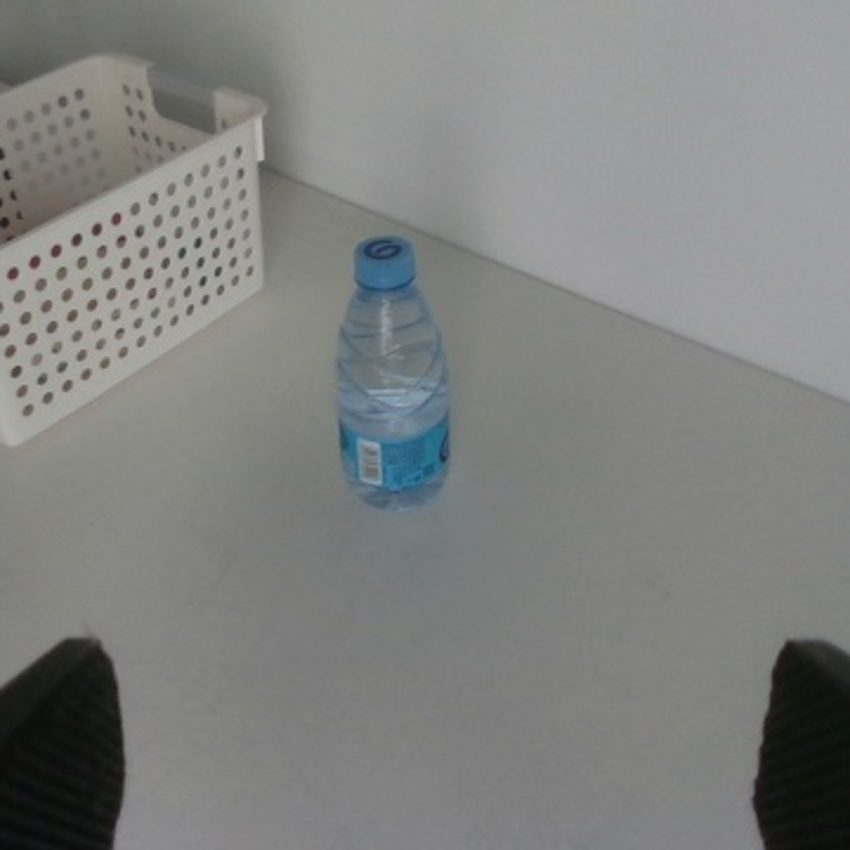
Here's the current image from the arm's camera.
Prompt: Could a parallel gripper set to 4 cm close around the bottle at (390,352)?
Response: no

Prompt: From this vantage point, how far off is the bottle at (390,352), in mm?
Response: 569 mm

